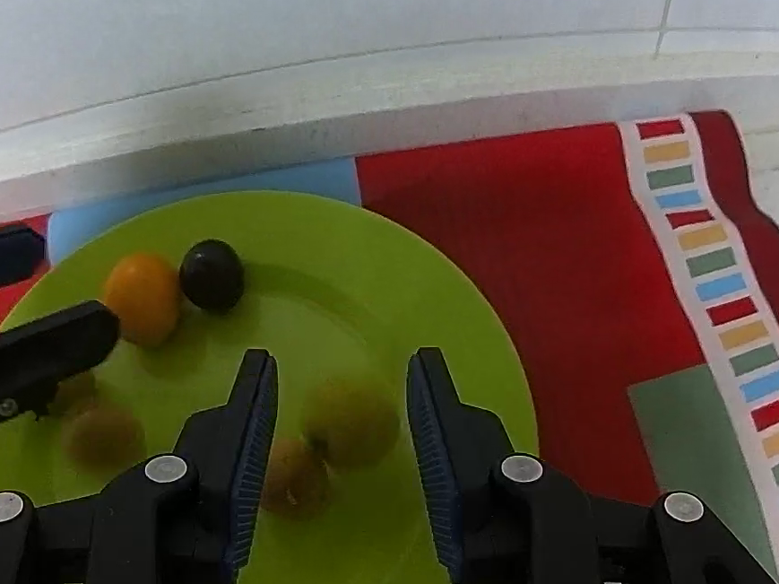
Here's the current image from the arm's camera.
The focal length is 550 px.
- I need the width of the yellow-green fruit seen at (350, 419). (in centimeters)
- 2.8 centimeters.
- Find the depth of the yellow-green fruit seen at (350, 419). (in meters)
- 0.160 meters.
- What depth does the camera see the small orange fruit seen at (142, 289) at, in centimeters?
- 20.1 centimeters.
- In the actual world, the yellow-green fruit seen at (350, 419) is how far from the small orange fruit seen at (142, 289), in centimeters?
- 9.5 centimeters.
